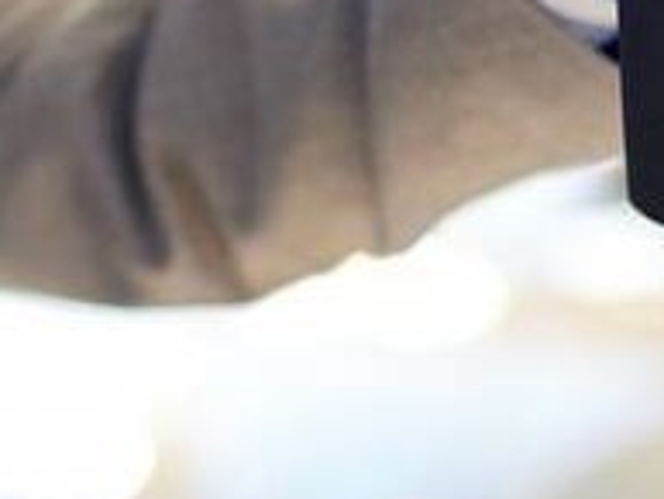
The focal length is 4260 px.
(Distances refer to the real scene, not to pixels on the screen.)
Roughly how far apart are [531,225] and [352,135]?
1.51 m

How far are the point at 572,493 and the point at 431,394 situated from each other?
177 mm

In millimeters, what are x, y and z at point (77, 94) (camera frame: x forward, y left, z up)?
(1999, 118, 72)

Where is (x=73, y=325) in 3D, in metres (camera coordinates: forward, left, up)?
(3.61, 0.22, -0.06)

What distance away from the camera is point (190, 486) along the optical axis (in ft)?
11.4

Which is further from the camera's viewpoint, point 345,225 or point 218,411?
point 218,411

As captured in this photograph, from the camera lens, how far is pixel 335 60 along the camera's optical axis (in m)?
1.91

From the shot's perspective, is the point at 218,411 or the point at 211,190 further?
the point at 218,411

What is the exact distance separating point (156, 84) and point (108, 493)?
1.59 m

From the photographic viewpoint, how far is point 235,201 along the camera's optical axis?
1.97 meters

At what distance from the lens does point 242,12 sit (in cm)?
196

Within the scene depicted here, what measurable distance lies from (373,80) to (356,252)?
133 mm

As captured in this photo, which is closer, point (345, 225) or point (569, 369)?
point (345, 225)

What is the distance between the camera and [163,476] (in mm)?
3498

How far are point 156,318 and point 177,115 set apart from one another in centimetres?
155

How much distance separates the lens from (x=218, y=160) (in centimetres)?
197

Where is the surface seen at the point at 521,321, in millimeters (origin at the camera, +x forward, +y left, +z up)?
(3324, -147, -56)

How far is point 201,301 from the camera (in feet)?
6.69

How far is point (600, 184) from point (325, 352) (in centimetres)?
26

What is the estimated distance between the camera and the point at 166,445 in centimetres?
350

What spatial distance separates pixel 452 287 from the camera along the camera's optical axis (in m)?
3.39
